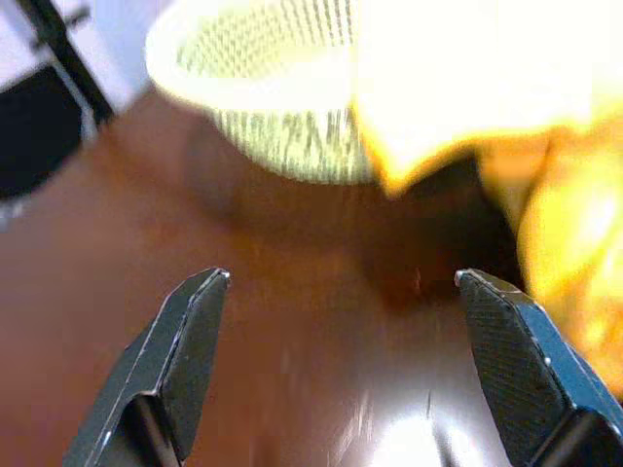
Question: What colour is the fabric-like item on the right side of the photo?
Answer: The item is yellow, with a very bright, nearly white upper portion.

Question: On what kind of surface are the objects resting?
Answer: They are resting on a smooth, reflective, dark reddish-brown surface.

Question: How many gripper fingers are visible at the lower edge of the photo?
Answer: Two gripper fingers.

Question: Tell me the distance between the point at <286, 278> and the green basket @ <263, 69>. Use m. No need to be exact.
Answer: 0.22

